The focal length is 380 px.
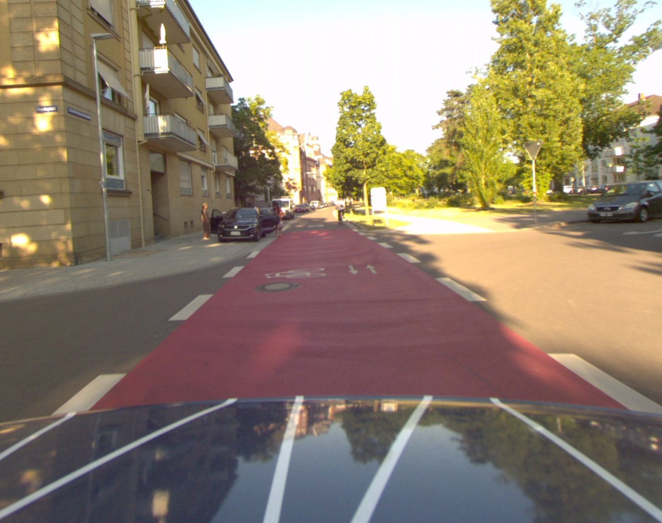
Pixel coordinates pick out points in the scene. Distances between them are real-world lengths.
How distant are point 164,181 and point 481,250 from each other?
49.6 ft

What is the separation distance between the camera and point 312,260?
1003cm

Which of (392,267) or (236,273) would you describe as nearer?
(392,267)

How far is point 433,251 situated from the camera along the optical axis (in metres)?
10.4

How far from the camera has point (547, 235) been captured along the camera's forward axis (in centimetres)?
1309

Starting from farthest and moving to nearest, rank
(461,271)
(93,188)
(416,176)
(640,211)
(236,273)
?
(416,176) > (640,211) > (93,188) > (236,273) > (461,271)

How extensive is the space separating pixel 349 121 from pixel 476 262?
20.8 m

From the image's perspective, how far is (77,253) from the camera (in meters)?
11.3

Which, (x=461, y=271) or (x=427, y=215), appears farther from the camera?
(x=427, y=215)

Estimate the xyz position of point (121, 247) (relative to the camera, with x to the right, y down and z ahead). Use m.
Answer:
(-7.81, -0.52, 13.56)

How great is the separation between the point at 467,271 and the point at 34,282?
10369 millimetres

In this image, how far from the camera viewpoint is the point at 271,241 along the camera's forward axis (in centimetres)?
1766

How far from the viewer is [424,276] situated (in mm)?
7556

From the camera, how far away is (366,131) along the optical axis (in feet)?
85.4

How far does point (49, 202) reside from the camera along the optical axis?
10.2m

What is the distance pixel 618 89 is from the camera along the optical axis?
1589 inches

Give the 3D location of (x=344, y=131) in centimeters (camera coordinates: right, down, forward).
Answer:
(94, -929, 2624)

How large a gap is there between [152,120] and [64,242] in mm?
6998

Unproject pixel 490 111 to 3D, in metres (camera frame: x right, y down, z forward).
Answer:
(10.39, -9.91, 24.73)

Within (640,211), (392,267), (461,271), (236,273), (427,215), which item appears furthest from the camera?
(427,215)

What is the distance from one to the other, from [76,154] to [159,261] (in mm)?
4159

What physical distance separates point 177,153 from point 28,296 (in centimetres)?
1253

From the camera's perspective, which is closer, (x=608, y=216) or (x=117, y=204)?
(x=117, y=204)
